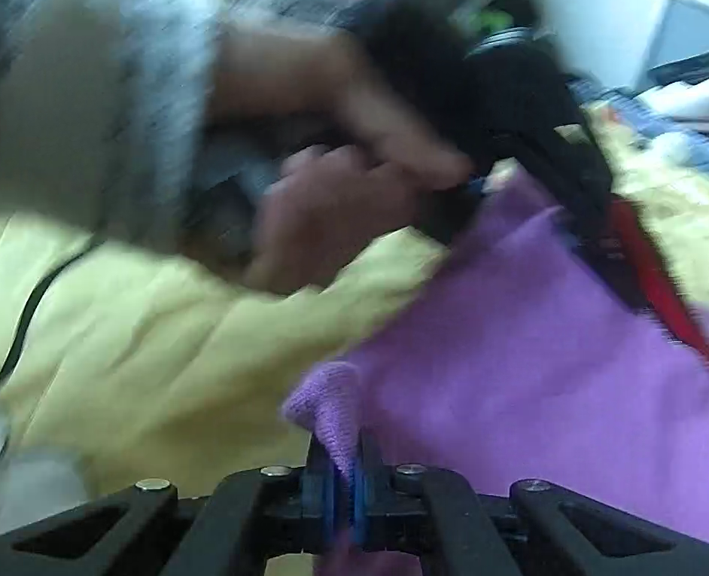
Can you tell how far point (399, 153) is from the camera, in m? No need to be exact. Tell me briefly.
Point (399, 153) lies at roughly 0.20m from the camera.

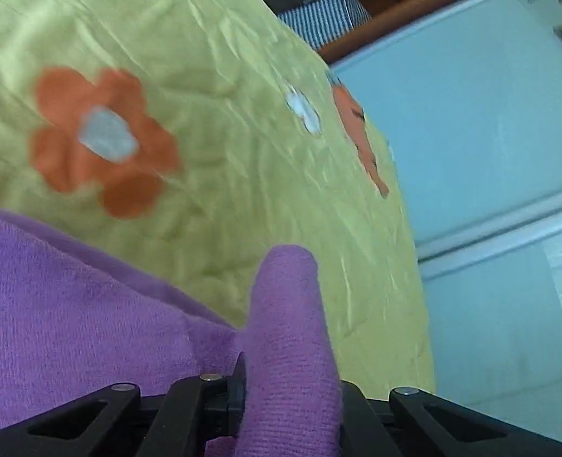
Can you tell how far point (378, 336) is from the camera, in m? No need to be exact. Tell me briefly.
Point (378, 336) lies at roughly 0.38m from the camera.

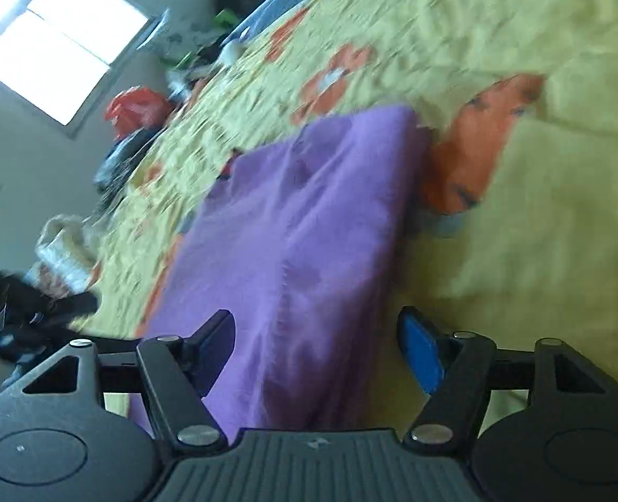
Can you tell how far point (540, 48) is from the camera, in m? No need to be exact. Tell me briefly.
Point (540, 48) lies at roughly 0.15m from the camera.

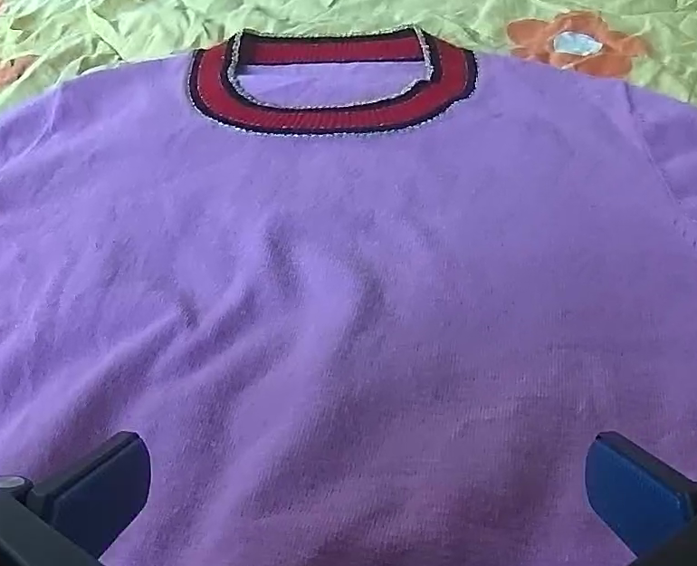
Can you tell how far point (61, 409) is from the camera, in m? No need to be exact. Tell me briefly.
Point (61, 409) lies at roughly 0.24m from the camera.

